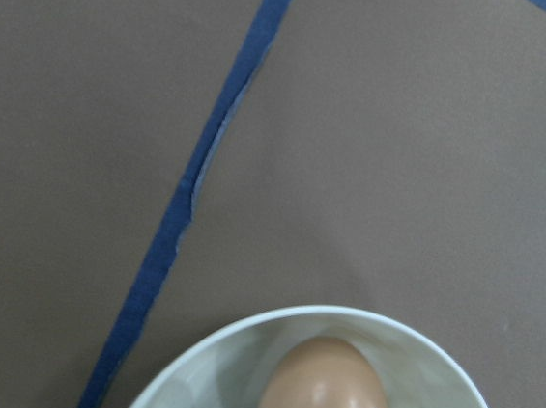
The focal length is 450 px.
Point to an egg.
(x=323, y=394)
What's the depth to the spot at (x=502, y=134)?
Around 19.2 centimetres
closest to cam between the spot at (x=427, y=125) and the spot at (x=121, y=302)?
The spot at (x=121, y=302)
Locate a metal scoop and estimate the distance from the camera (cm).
Not in the image
